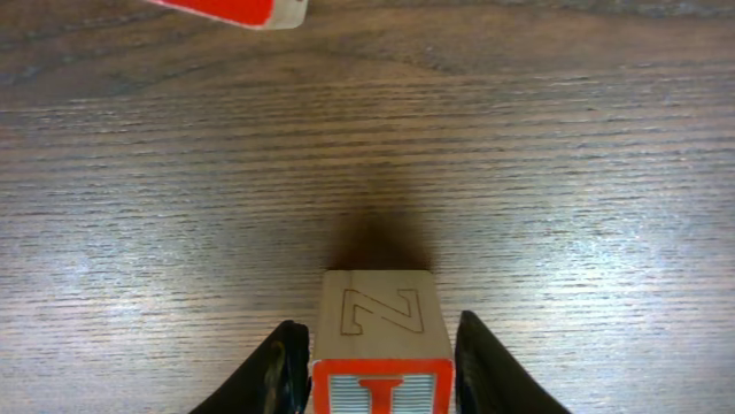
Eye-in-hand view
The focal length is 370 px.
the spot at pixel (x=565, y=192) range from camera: 9 cm.
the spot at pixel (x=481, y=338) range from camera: 8 cm.
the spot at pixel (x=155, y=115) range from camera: 8 cm.
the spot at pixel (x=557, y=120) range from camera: 9 cm.
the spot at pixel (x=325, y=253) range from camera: 10 cm.
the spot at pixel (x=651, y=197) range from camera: 9 cm.
